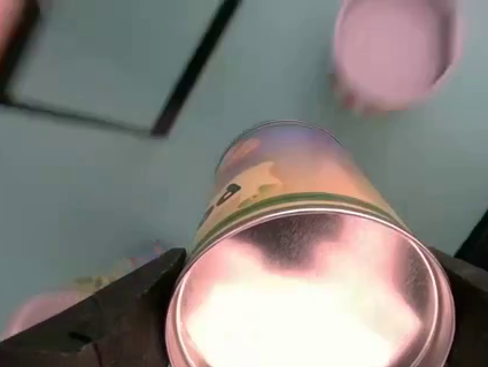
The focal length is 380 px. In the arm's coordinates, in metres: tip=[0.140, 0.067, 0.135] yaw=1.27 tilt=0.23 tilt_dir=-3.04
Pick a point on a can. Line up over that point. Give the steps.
Can: at (308, 292)
Spot straight below the gripper: (312, 268)
Gap right in the image ≈ -0.001 m
Gap up in the image ≈ 0.004 m
Image right, in the arm's axes = (cos(yaw), sin(yaw)) = (cos(1.27), sin(1.27)) = (0.296, 0.955)
Image up, in the arm's axes = (-sin(yaw), cos(yaw)) = (-0.955, 0.296)
Move = gap right * image right + gap up * image up = -0.001 * (0.296, 0.955) + 0.004 * (-0.955, 0.296) = (-0.004, 0.000) m
Goal = tip + move = (0.140, 0.067) + (-0.004, 0.000) = (0.136, 0.067) m
Length of the move = sqrt((-0.004)^2 + 0.000^2) = 0.004 m
Lined up before moving (within 0.02 m)? 0.004 < 0.02, so yes
